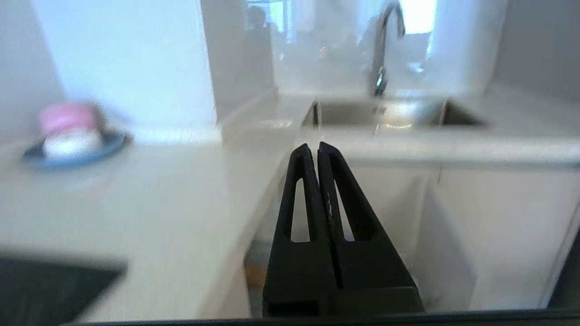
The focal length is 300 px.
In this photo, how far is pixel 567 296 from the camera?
0.758 metres

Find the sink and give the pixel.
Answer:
(385, 112)

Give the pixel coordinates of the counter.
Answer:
(149,204)

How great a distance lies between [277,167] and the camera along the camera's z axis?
0.533 meters

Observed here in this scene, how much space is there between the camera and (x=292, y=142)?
2.128ft

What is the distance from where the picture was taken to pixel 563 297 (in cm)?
76.1

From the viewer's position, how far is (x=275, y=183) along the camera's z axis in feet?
1.693

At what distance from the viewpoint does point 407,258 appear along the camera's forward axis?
826 mm

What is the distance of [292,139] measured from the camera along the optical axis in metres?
0.665
